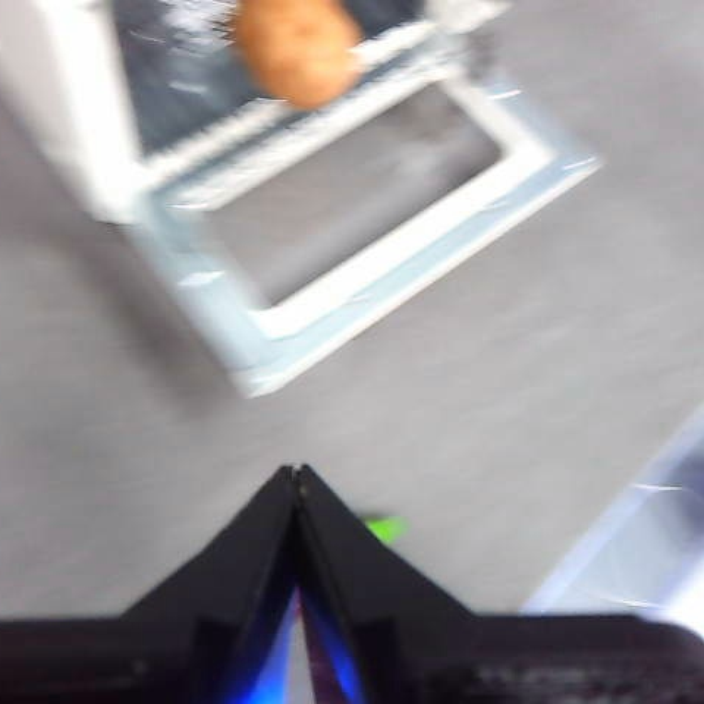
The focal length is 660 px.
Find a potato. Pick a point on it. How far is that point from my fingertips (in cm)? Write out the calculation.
Where the fingertips would meet: at (299, 513), depth: about 12.3 cm
Potato: at (294, 44), depth: about 39.9 cm
Forward = object depth - fingertip depth = 39.9 - 12.3 = 27.6 cm
Right of the fingertips: about -0.1 cm
Down from the fingertips: about -21.4 cm
Distance = sqrt(forward^2 + right^2 + down^2) = sqrt(27.6^2 + (-0.1)^2 + (-21.4)^2) = 34.9 cm
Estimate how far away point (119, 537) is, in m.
0.389
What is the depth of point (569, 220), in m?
0.508
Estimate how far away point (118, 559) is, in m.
0.384
